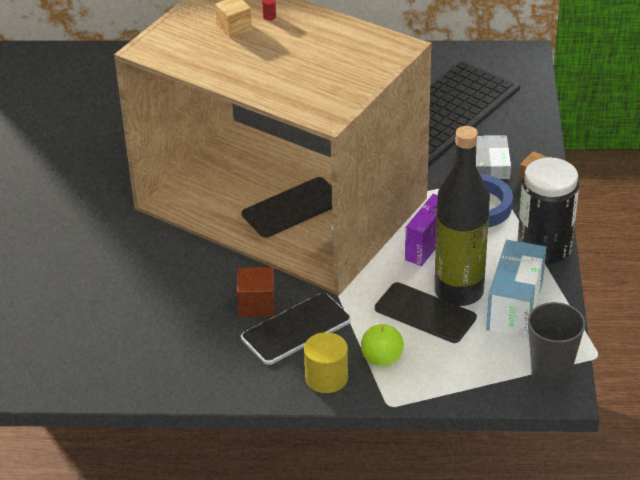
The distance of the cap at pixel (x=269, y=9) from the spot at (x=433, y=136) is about 0.41 m.
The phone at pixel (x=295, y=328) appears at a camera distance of 2.37 m.
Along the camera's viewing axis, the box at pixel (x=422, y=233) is 2.43 m out.
